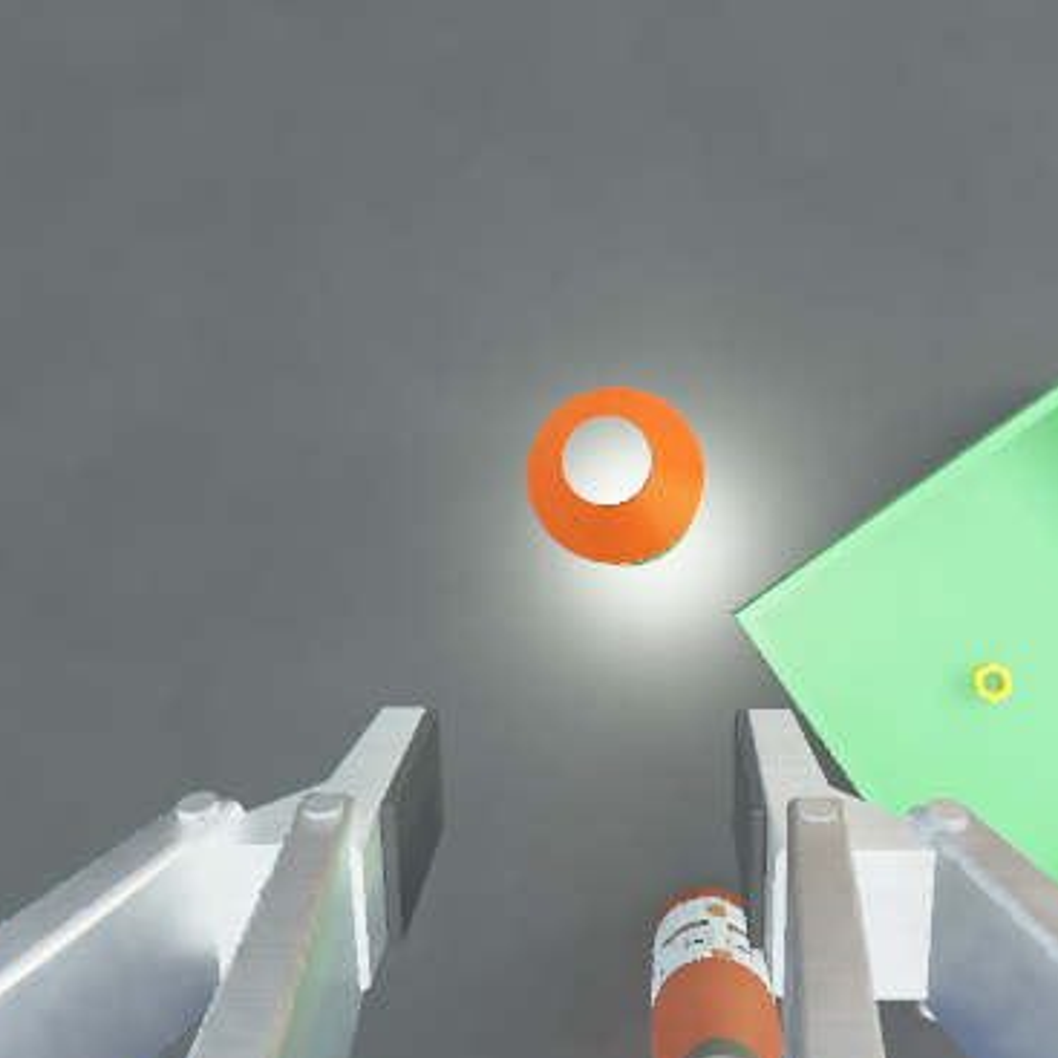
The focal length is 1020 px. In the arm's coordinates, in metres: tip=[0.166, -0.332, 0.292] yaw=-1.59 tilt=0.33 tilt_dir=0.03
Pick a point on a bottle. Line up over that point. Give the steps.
Bottle: at (615, 477)
Going straight down, the gripper lands at: (645, 633)
Offset right in the picture ≈ -0.006 m
Offset up in the picture ≈ 0.061 m
Picture right, in the arm's axes = (cos(yaw), sin(yaw)) = (cos(-1.59), sin(-1.59)) = (-0.019, -1.000)
Picture up, in the arm's axes = (-sin(yaw), cos(yaw)) = (1.000, -0.019)
Move = offset right × picture right + offset up × picture up = -0.006 × (-0.019, -1.000) + 0.061 × (1.000, -0.019) = (0.061, 0.005) m
New position = tip + move = (0.166, -0.332) + (0.061, 0.005) = (0.227, -0.327) m
Length of the move = √(0.061² + 0.005²) = 0.061 m
Lined up to begin with (within 0.02 m)? 0.061 ≥ 0.02, so no
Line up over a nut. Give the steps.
Nut: at (1001, 687)
Going straight down, the gripper lands at: (645, 633)
Offset right in the picture ≈ 0.169 m
Offset up in the picture ≈ -0.024 m
Picture right, in the arm's axes = (cos(yaw), sin(yaw)) = (cos(-1.59), sin(-1.59)) = (-0.019, -1.000)
Picture up, in the arm's axes = (-sin(yaw), cos(yaw)) = (1.000, -0.019)
Move = offset right × picture right + offset up × picture up = 0.169 × (-0.019, -1.000) + (-0.024) × (1.000, -0.019) = (-0.027, -0.169) m
New position = tip + move = (0.166, -0.332) + (-0.027, -0.169) = (0.139, -0.501) m
Length of the move = √((-0.027)² + (-0.169)²) = 0.171 m
Lined up to begin with (within 0.02 m)? 0.171 ≥ 0.02, so no
